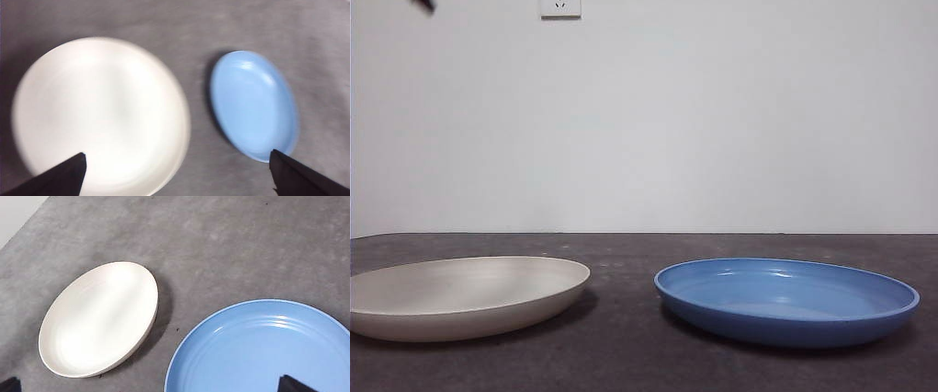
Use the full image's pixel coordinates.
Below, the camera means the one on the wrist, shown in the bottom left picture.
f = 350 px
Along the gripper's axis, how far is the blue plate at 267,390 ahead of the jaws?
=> Approximately 20.1 cm.
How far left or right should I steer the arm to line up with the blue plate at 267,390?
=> Right 12.1 cm.
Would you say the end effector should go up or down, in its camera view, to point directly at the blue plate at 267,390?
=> Down.
